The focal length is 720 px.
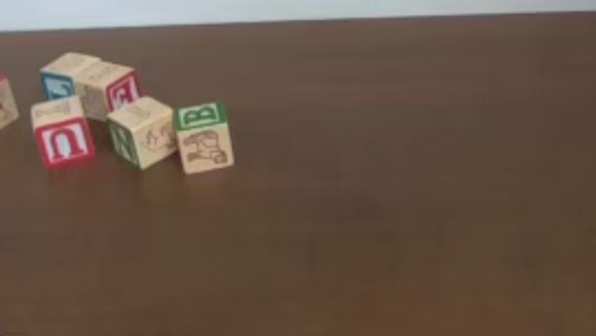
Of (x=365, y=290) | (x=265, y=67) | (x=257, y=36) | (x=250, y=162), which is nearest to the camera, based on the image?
(x=365, y=290)

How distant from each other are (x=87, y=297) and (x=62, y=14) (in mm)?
361

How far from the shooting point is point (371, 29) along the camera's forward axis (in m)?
0.597

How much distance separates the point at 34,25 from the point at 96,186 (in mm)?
279

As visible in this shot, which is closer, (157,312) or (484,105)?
(157,312)

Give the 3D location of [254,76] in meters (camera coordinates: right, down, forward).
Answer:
(-0.031, -0.070, 0.544)

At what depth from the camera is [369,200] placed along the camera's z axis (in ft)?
1.330

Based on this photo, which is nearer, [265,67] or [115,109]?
[115,109]

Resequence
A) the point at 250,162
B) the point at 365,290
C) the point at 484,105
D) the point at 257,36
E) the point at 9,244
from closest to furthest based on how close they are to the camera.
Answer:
the point at 365,290 → the point at 9,244 → the point at 250,162 → the point at 484,105 → the point at 257,36

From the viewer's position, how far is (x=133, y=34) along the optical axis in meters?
0.627

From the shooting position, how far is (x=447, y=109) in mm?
479

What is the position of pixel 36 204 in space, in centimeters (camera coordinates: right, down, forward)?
(-15.0, 2.0, 43.1)

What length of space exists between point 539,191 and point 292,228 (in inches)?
5.51

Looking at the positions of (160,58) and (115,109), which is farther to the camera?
(160,58)

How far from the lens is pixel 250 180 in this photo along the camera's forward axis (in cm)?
43.3

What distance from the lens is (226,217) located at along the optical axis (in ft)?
1.326

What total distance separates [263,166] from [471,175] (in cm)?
12.5

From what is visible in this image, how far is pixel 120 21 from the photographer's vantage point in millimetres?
642

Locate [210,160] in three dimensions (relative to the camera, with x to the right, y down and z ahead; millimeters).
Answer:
(-52, -6, 442)

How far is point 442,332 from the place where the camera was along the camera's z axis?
0.321 metres

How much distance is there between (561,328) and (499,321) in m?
0.027

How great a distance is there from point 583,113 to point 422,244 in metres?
0.170

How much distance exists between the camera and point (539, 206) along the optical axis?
386 mm
